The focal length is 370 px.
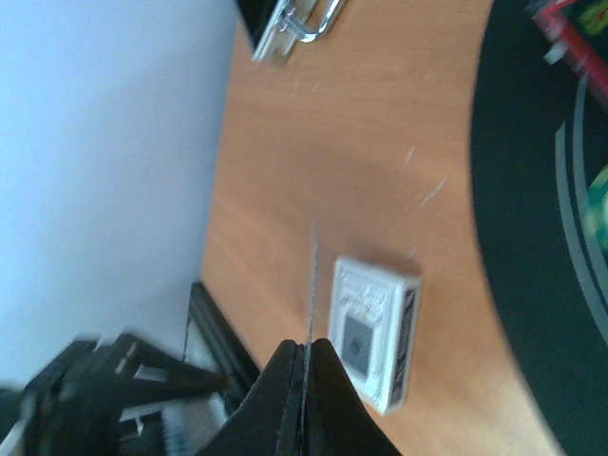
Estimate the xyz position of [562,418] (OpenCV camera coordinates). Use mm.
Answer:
(118, 88, 169)

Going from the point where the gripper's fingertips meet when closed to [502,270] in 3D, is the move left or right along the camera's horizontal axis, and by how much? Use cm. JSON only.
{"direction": "right", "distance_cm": 10.1}

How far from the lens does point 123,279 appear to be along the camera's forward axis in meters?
0.575

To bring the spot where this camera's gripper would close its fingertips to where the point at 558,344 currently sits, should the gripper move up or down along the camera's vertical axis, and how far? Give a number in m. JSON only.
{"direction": "down", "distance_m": 0.020}

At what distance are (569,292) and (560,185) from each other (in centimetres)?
4.8

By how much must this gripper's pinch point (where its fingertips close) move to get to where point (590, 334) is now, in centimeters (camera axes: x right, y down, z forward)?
(12.3, 1.3, 6.4)

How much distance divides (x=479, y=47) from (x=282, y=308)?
280 millimetres

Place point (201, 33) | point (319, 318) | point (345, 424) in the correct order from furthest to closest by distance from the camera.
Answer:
point (201, 33)
point (319, 318)
point (345, 424)

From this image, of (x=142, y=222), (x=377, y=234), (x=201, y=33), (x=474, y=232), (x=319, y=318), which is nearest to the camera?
(x=474, y=232)

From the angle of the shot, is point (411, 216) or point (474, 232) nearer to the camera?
point (474, 232)

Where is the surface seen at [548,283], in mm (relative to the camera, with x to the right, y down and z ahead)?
(114, 26, 173)

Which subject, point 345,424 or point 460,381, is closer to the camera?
point 345,424

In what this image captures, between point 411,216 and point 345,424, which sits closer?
point 345,424

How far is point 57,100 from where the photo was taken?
445 mm

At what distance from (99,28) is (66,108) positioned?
10.4cm

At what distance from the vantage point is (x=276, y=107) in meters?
0.387

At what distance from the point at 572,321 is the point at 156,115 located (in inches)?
20.13

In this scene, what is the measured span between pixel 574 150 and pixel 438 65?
9.6 cm

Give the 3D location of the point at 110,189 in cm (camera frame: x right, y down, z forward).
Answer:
(-27.0, -5.3, 51.5)

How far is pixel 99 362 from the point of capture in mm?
208

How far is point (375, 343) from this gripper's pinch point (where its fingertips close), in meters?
0.161

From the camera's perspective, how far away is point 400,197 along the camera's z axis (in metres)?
0.250

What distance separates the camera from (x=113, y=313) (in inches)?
23.15

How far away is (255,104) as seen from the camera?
429mm

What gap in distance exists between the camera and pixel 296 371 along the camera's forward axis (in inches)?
2.93

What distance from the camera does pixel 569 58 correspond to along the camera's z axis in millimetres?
164

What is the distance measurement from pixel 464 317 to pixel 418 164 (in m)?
0.097
